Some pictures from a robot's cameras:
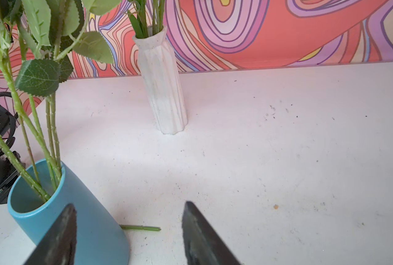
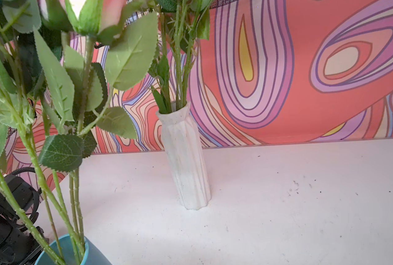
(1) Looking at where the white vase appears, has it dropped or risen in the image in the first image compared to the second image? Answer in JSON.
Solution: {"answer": "risen"}
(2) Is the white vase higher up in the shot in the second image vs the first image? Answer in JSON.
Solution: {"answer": "no"}
